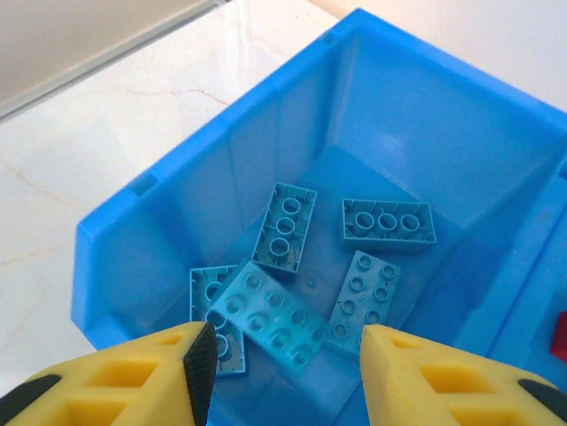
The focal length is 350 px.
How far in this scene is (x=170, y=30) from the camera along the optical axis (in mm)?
390

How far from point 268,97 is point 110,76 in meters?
0.23

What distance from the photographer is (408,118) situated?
23.3 cm

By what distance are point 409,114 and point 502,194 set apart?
0.08 m

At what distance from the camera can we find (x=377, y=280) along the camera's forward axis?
226 mm

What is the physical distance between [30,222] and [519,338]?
31.0cm

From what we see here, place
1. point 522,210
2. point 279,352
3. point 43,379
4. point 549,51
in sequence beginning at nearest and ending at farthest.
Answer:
1. point 43,379
2. point 522,210
3. point 279,352
4. point 549,51

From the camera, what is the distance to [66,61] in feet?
1.30

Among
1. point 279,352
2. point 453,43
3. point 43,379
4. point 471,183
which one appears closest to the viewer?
point 43,379

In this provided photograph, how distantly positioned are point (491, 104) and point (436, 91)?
3.1 cm

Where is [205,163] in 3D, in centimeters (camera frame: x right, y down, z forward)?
(-3.8, -2.4, 17.1)

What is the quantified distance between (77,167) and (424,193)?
27.7cm

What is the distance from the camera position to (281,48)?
0.36 m

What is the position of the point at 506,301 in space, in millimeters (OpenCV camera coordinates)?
(85, 34, 133)

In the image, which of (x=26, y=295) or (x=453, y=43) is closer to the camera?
(x=26, y=295)

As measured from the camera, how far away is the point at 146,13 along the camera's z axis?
16.89 inches

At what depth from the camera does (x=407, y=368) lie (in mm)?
67

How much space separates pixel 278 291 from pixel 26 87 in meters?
0.38

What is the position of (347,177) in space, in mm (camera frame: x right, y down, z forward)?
(51, -29, 285)

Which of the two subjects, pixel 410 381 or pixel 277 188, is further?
pixel 277 188

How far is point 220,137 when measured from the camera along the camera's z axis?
0.552ft

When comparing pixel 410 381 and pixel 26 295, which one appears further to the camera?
pixel 26 295

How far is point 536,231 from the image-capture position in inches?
5.84
